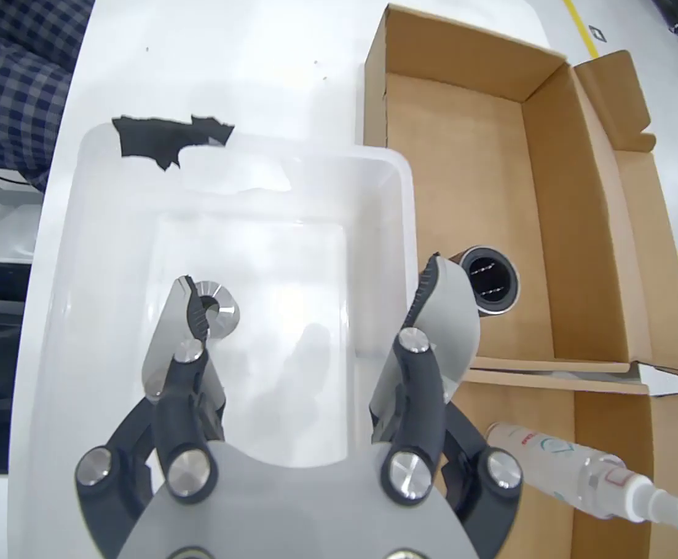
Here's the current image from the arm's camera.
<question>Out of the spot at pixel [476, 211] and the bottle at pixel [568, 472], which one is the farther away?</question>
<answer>spot at pixel [476, 211]</answer>
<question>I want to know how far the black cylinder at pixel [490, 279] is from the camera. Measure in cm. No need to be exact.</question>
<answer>23</answer>
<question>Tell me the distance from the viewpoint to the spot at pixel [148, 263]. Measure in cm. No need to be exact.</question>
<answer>23</answer>
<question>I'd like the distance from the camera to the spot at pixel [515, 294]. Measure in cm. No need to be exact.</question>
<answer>22</answer>
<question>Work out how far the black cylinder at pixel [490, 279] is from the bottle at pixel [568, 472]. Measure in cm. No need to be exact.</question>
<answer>13</answer>
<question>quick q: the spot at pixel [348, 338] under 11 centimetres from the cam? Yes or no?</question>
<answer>no</answer>
